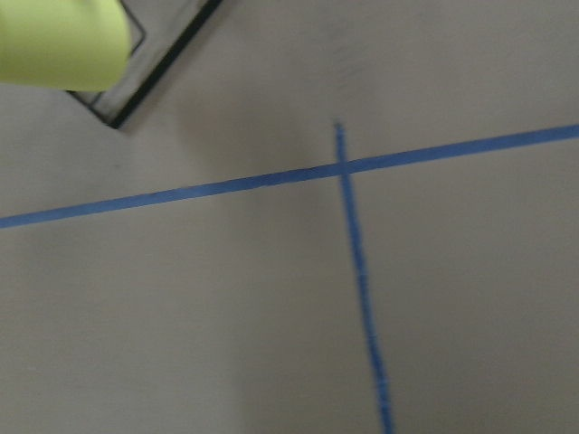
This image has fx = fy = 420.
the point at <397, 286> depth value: 32 centimeters
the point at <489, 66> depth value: 32 centimeters
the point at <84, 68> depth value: 27 centimeters
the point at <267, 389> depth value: 34 centimeters
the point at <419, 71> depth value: 33 centimeters
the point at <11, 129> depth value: 40 centimeters
